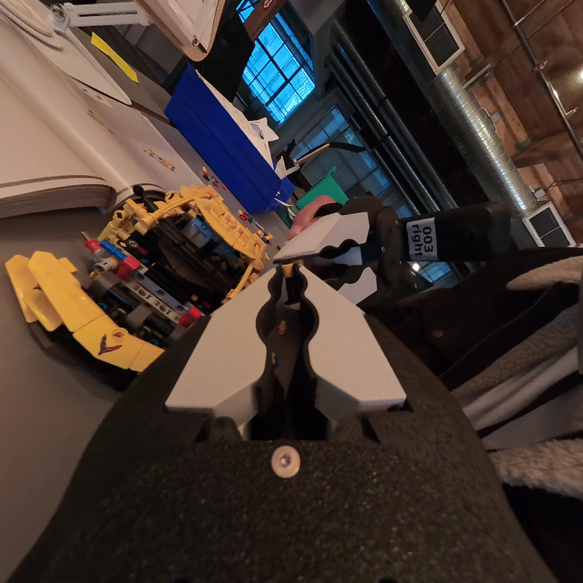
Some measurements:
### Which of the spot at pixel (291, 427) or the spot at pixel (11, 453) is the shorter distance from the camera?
The spot at pixel (11, 453) is nearer the lens.

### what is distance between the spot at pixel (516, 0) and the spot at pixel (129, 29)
Estimated: 4.420 m.

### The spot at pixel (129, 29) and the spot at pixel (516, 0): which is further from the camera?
Probably the spot at pixel (129, 29).

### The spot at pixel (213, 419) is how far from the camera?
Roughly 0.062 m from the viewpoint.

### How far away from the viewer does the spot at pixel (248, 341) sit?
Roughly 0.084 m.

